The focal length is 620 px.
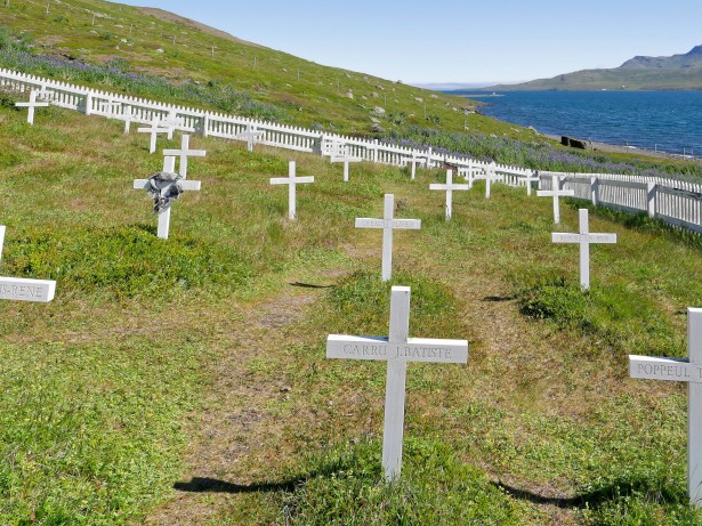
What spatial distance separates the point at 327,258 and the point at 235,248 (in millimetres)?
1756

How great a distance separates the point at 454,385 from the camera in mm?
6578

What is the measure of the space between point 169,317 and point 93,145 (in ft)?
39.6

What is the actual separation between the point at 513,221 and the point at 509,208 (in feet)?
8.09

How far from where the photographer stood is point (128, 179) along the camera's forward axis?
48.3ft

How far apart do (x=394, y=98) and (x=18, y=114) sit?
59.6m

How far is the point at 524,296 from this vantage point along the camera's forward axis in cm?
934

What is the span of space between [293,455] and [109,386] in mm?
2128

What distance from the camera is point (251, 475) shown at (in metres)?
4.86

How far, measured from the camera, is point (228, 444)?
17.5 feet

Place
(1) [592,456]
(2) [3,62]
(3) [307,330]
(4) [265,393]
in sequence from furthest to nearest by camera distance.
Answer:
(2) [3,62]
(3) [307,330]
(4) [265,393]
(1) [592,456]

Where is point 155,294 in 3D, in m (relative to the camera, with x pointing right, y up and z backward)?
(-2.65, -0.43, -8.61)

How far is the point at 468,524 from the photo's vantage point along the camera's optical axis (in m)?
3.86

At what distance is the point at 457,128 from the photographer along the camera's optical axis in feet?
191

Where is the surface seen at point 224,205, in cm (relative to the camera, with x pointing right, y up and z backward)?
(-270, 122, -1344)

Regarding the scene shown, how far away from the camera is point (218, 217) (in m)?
12.7

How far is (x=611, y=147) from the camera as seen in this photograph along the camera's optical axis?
200ft

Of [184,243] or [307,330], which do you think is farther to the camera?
[184,243]

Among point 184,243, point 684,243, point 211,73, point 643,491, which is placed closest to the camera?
point 643,491

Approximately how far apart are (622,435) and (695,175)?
3589 centimetres

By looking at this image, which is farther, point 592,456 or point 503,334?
point 503,334

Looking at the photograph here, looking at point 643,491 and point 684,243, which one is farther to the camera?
point 684,243

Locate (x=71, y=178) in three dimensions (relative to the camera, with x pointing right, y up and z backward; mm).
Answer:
(-6144, 1860, -13951)
